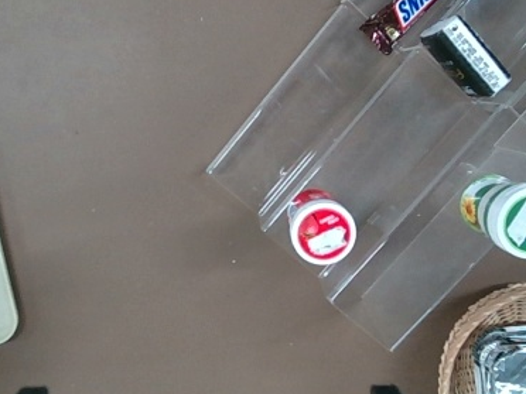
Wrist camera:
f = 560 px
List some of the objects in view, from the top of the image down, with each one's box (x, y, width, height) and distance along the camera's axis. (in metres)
- small black box: [421, 16, 89, 81], 0.431 m
- white plastic container: [287, 189, 69, 76], 0.412 m

